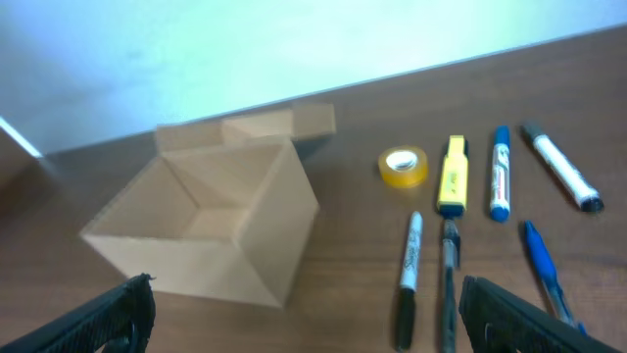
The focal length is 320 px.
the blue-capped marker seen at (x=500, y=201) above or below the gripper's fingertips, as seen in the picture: Above.
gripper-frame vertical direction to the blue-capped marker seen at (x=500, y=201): Down.
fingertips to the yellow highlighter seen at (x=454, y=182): 11.1 inches.
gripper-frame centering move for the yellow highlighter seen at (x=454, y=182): 5.9 inches to the right, then 2.9 inches down.
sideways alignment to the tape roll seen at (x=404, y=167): 4.3 inches to the right.
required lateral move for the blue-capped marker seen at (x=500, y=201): Right.
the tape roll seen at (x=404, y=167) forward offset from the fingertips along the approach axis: 11.0 inches.
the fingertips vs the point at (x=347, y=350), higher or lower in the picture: Higher.
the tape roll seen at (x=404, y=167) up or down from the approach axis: Down.
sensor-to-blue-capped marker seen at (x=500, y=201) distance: 11.6 inches.
